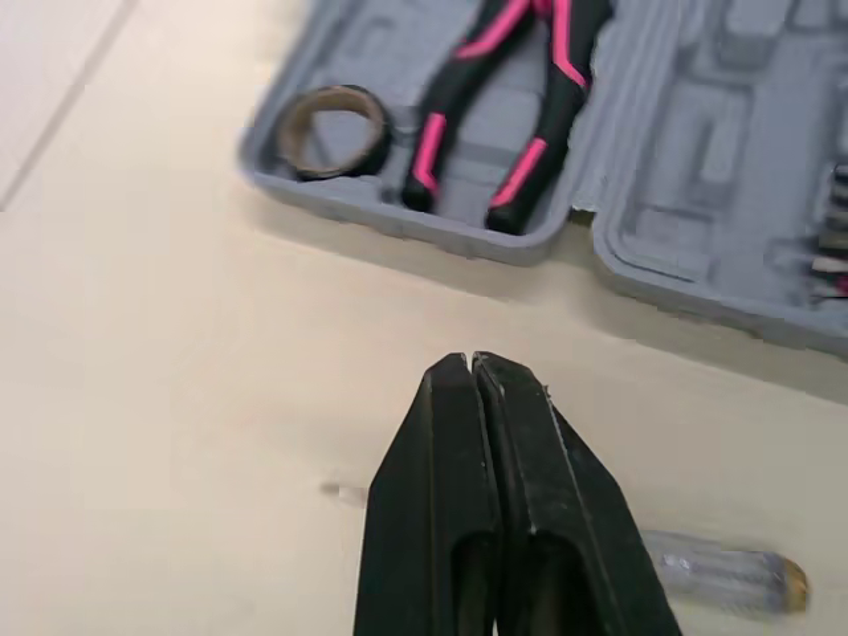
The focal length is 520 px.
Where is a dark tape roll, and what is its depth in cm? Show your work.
Location: (331, 98)
Edge pixels: (277, 138), (391, 125)
Size in the image = √((391 - 277)² + (138 - 125)²) = 115 px
Actual size ≈ 4.2 cm
Distance from the camera = focal length × actual size / size in the image = 520 × 4.2 / 115 = 19.0 cm
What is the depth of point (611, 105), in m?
0.165
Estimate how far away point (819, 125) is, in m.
0.163
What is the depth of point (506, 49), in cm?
19.5
